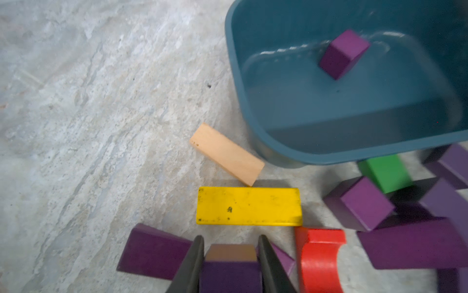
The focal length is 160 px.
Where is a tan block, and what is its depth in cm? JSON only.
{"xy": [227, 153], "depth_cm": 15.5}
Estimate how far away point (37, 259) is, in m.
0.149
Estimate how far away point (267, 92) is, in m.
0.187
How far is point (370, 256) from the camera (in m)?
0.137
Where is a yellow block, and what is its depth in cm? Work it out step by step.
Pixel: (249, 206)
Edge pixels: (197, 205), (301, 207)
Apparent size = sqrt((301 - 197)^2 + (207 - 205)^2) = 104 px
True size ≈ 8.8 cm
Depth = focal length * true size / apparent size = 160 * 8.8 / 104 = 13.5 cm
